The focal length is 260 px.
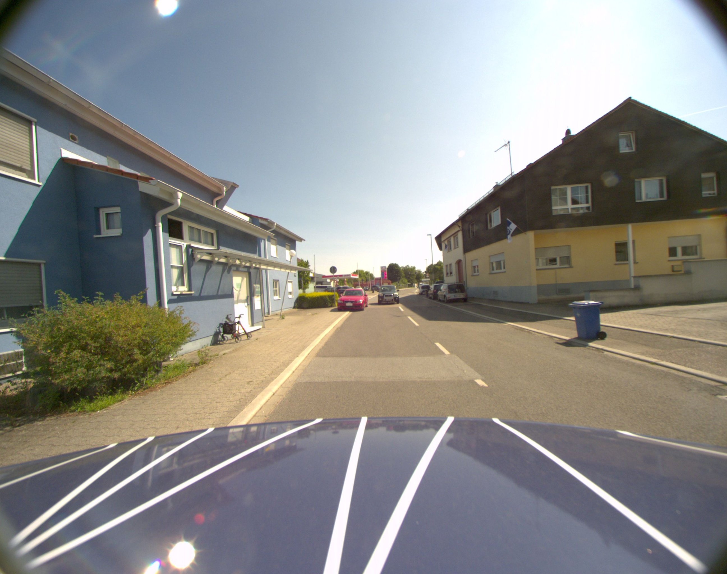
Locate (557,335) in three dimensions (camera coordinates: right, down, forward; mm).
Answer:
(5639, 1341, 7469)

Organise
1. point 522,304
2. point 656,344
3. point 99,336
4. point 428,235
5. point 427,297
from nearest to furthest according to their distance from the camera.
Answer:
1. point 99,336
2. point 656,344
3. point 522,304
4. point 427,297
5. point 428,235

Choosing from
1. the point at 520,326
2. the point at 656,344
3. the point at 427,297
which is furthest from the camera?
the point at 427,297

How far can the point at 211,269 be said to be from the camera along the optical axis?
7.56m

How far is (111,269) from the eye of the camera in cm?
542

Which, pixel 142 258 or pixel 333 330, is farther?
pixel 333 330

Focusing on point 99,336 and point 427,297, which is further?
point 427,297

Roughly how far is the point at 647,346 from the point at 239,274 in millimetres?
11570

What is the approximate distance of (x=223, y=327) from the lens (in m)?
7.76

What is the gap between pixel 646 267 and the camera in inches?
580

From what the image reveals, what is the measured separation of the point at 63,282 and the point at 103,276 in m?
0.72

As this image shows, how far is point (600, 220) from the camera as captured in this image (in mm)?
14019

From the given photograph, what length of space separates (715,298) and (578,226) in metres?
5.86

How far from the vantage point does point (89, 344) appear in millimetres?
3584

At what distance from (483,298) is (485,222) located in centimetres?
596

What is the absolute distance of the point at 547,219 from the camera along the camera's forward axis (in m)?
14.2

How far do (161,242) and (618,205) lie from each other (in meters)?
20.5

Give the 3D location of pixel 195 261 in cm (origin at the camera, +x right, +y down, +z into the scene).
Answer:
(-459, -77, 694)

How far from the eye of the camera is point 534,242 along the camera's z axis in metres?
15.9

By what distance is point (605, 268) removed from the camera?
15138 mm

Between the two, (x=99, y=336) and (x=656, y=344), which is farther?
(x=656, y=344)

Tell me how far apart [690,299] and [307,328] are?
15.8 metres

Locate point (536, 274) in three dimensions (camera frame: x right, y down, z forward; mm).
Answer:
(9707, -883, 14438)
